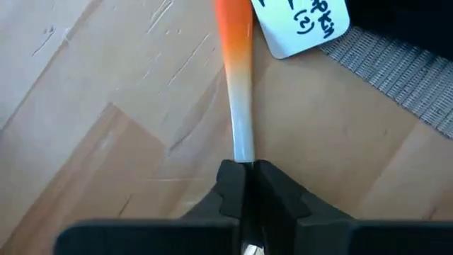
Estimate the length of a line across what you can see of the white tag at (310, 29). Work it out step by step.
Physical size ≈ 3.4 cm
Endpoints: (262, 29), (347, 29)
Size in pixels = 347 - 262 = 85 px
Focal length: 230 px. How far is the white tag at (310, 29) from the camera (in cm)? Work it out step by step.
Depth = focal length × physical size / size in pixels = 230 × 3.4 / 85 = 9.2 cm
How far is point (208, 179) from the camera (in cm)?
10.9
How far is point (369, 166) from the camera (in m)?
0.097
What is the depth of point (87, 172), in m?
0.120
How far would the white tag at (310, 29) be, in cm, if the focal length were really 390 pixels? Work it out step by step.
Depth = focal length × physical size / size in pixels = 390 × 3.4 / 85 = 15.6 cm
